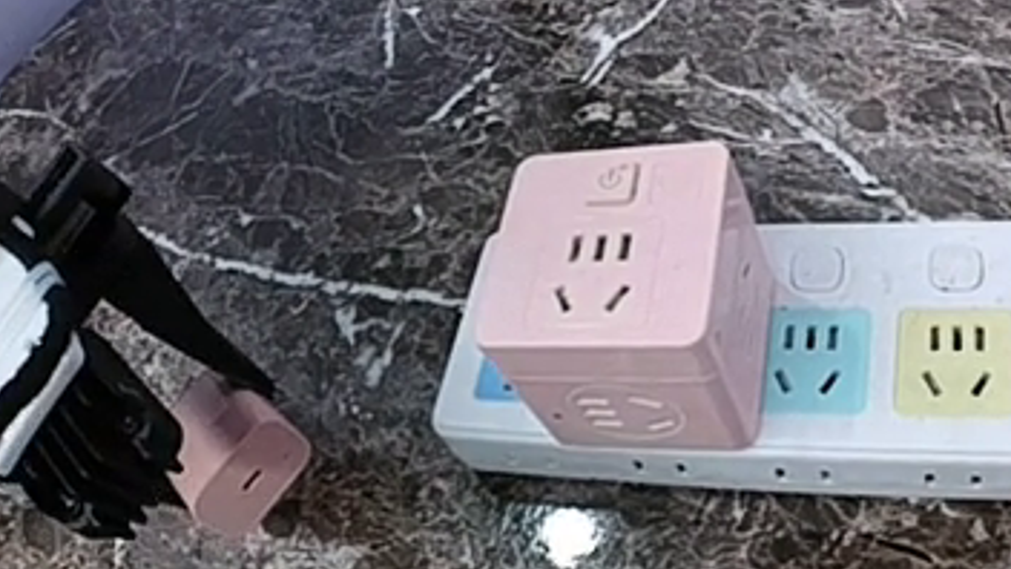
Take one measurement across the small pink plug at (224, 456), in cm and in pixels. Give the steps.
True size ≈ 4.2 cm
Edge pixels: (187, 508), (265, 400)
Size in the image = √((265 - 187)² + (508 - 400)²) = 133 px
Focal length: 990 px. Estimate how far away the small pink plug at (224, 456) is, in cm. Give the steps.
Distance = focal length × true size / size in the image = 990 × 4.2 / 133 = 31.3 cm
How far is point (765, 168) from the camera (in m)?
0.349
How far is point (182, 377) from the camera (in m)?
0.398
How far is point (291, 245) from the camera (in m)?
0.419
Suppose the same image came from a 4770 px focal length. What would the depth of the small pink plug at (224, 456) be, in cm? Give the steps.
Distance = focal length × true size / size in the image = 4770 × 4.2 / 133 = 150.6 cm
